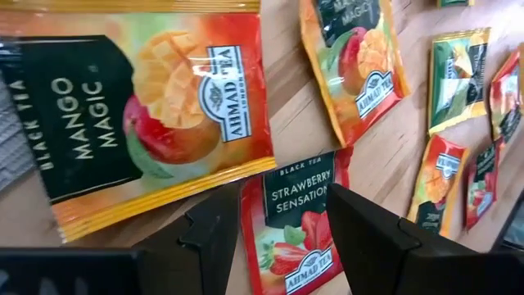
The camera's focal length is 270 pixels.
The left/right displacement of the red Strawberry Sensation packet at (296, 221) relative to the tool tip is 0.2 inches to the right.
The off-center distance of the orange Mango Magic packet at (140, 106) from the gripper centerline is 1.8 inches to the left.
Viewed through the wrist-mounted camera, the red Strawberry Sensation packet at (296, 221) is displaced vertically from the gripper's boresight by 0.8 inches down.
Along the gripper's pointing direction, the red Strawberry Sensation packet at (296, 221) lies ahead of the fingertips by 0.4 inches.
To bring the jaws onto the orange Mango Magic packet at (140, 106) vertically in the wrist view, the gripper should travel 1.6 inches up.
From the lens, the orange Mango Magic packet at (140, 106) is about 3.0 inches away.
